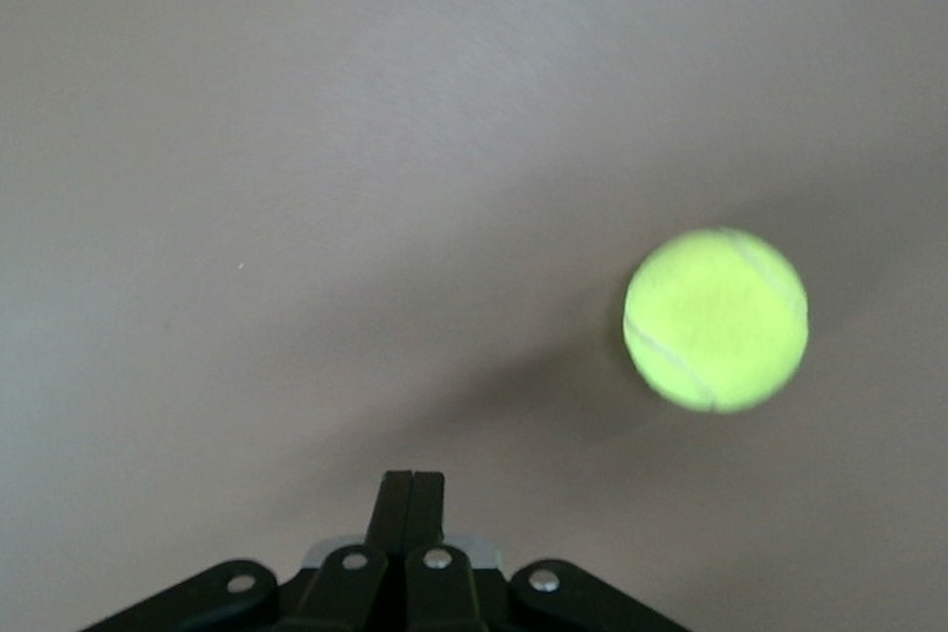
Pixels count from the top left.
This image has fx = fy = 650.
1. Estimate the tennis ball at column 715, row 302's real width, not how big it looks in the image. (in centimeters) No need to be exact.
6 centimeters.
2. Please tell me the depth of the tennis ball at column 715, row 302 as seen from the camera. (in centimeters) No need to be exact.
21 centimeters.
